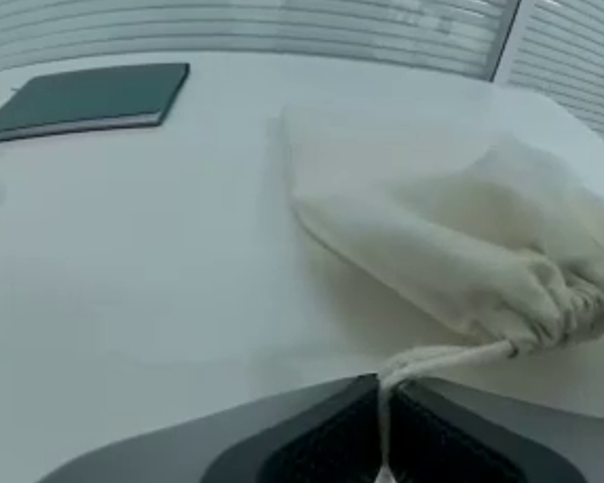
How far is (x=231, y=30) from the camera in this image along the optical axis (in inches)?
17.59

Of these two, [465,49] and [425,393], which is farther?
[465,49]

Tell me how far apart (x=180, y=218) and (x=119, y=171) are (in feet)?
0.270

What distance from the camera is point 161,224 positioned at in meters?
0.204

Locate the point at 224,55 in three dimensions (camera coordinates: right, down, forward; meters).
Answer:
(-0.126, -0.275, 0.443)

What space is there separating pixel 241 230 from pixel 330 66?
0.350m

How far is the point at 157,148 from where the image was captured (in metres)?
0.264

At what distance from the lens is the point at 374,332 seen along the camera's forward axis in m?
0.156

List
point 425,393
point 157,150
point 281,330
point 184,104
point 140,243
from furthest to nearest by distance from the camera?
point 184,104
point 157,150
point 140,243
point 281,330
point 425,393

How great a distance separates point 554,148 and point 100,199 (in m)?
0.487

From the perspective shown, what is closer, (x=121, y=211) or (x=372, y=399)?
(x=372, y=399)

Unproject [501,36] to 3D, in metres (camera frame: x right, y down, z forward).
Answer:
(0.342, -0.373, 0.427)

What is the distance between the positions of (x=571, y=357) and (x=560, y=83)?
0.653 m

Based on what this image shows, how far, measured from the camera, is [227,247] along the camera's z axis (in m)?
0.192

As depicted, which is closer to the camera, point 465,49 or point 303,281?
point 303,281

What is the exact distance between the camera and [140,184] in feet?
0.755

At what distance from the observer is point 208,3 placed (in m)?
0.414

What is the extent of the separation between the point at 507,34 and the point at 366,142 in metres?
0.432

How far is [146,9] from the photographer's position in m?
0.414

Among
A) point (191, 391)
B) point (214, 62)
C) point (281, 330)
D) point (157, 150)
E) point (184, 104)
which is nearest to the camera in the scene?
point (191, 391)

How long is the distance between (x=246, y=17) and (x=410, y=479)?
21.97 inches

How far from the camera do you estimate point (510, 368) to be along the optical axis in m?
0.139

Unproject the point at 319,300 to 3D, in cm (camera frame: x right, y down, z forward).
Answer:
(0.9, 3.1, 16.8)
